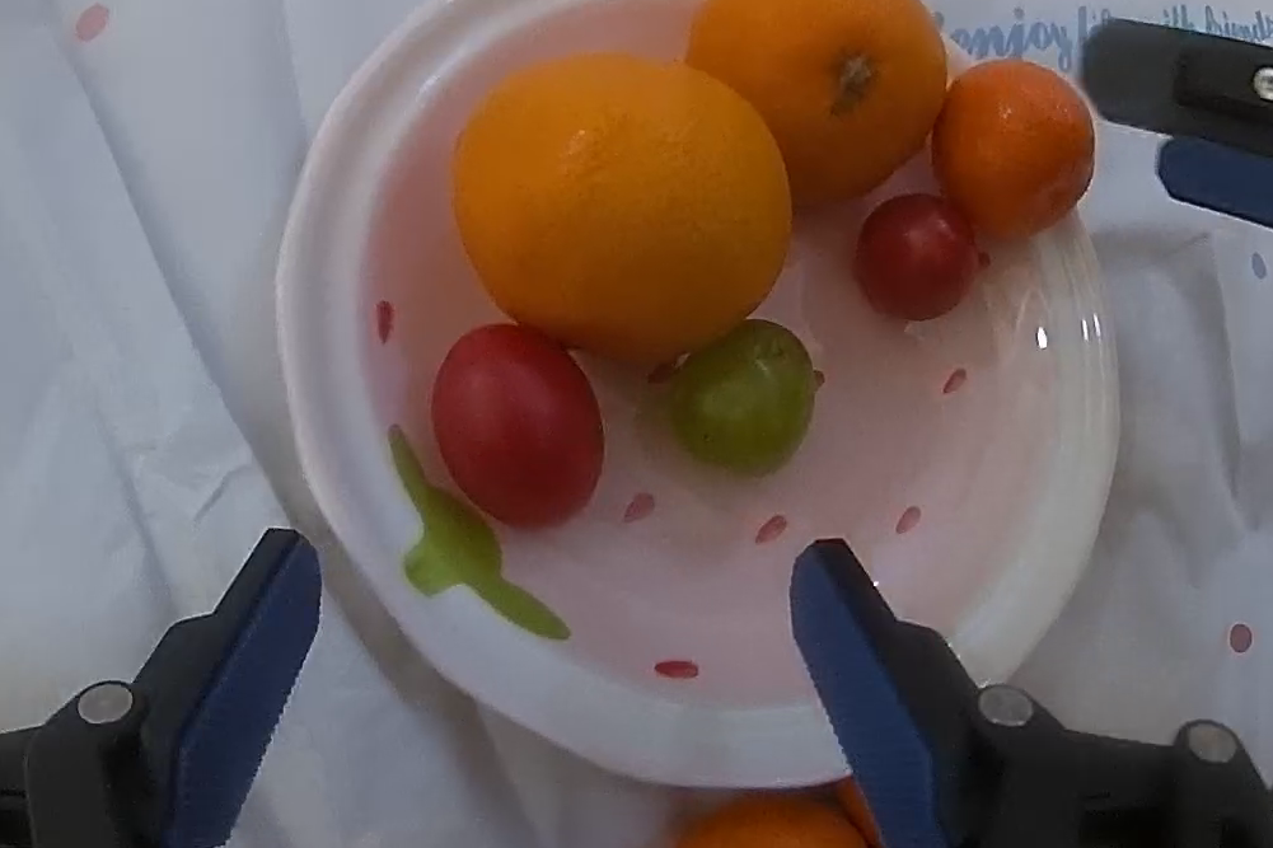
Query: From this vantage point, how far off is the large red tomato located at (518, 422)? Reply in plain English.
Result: The distance from the camera to the large red tomato located at (518, 422) comes out to 13.9 centimetres.
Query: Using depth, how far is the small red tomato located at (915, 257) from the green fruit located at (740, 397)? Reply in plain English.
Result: From the small red tomato located at (915, 257) to the green fruit it is 5.7 centimetres.
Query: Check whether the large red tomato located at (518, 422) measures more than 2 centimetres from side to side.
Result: Yep
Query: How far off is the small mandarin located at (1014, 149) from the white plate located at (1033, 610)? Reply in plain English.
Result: The small mandarin lies at a distance from the white plate of about 10.4 centimetres.
